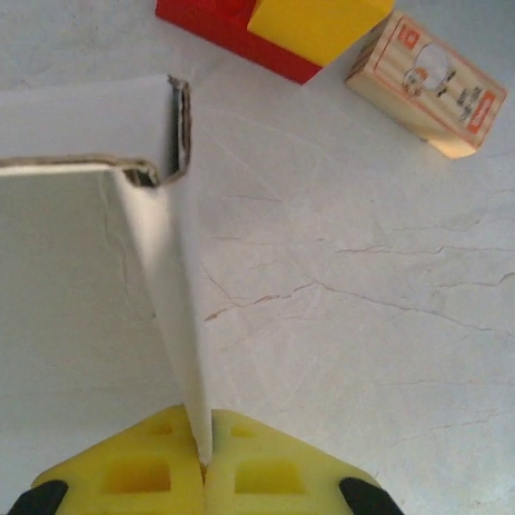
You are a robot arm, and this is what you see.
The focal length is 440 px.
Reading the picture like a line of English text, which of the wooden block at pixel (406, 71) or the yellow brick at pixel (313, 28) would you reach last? The wooden block.
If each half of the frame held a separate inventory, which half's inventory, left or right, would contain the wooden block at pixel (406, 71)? Right.
